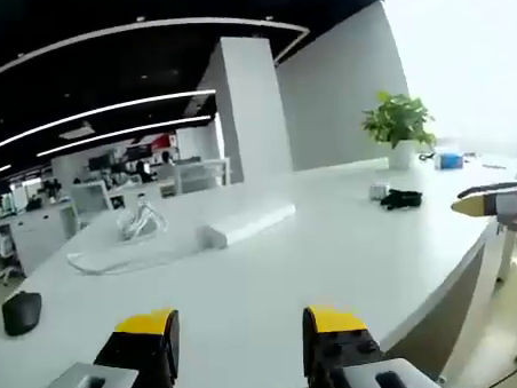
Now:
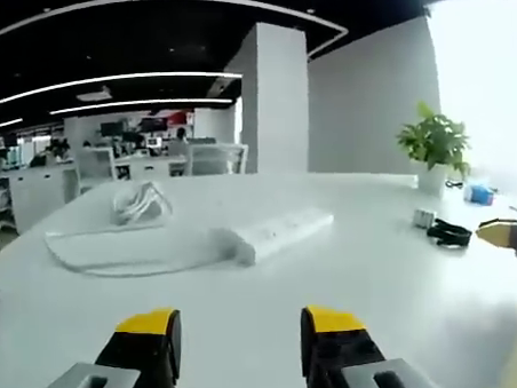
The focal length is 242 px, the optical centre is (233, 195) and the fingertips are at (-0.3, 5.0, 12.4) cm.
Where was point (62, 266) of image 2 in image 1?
[86, 272]
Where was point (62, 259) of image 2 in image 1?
[85, 269]
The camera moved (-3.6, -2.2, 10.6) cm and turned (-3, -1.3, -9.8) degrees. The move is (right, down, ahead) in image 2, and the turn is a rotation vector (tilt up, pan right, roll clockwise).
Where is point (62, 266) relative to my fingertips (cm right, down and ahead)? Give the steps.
In image 1: (86, 272)
Lens distortion: too large to triangulate
Depth ≈ 24.2 cm
Right of the camera ≈ -21.9 cm
Down from the camera ≈ 9.0 cm
From the fingertips = (right, down, depth) - fingertips = (-21.9, 9.0, 24.2) - (-0.3, 5.0, 12.4) = (-21.6, 4.0, 11.8) cm
Between the fingers? no
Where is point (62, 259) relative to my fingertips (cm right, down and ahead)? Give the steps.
In image 1: (85, 269)
Lens distortion: too large to triangulate
Depth ≈ 25.3 cm
Right of the camera ≈ -22.7 cm
Down from the camera ≈ 8.4 cm
From the fingertips = (right, down, depth) - fingertips = (-22.7, 8.4, 25.3) - (-0.3, 5.0, 12.4) = (-22.4, 3.4, 12.9) cm
Between the fingers? no
